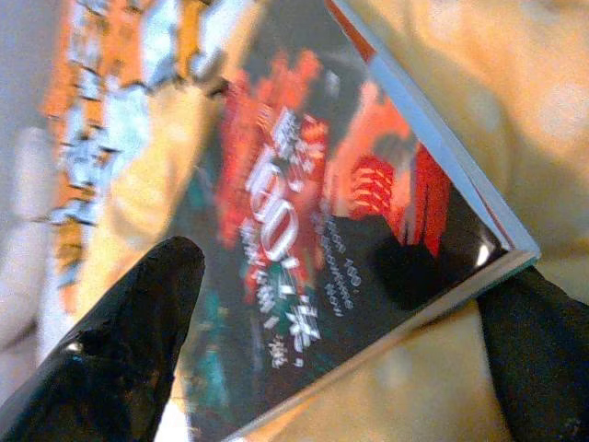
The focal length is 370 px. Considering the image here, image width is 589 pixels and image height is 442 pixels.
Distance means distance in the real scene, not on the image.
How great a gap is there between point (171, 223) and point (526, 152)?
0.197 meters

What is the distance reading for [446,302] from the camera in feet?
0.288

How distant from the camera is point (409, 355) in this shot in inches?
3.89

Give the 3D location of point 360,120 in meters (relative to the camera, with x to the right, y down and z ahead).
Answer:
(0.020, -0.030, 0.112)

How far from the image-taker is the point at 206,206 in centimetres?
19.8

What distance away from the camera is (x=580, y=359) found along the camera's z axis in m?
0.064

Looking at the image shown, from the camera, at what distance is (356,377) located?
0.111 metres

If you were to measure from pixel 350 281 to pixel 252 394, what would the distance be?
7.7 centimetres

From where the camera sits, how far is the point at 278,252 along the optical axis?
0.468 feet

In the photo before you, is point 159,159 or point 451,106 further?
point 159,159

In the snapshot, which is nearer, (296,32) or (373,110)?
(373,110)

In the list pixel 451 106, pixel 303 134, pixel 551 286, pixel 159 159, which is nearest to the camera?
pixel 551 286

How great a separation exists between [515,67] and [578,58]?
1.3 centimetres

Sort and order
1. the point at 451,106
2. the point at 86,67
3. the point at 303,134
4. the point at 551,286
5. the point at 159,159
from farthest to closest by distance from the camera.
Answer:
1. the point at 86,67
2. the point at 159,159
3. the point at 303,134
4. the point at 451,106
5. the point at 551,286

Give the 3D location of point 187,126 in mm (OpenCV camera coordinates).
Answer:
(-61, -53, 212)

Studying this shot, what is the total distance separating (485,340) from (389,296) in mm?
23

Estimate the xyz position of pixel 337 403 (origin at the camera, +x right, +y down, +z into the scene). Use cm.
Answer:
(1.4, 5.8, 11.7)

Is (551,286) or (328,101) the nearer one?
(551,286)

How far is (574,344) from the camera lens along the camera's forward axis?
0.216 ft

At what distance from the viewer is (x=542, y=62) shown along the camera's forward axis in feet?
0.303

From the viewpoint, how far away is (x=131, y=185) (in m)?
0.236

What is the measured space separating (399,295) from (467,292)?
16 millimetres

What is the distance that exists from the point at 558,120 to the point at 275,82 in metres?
0.102
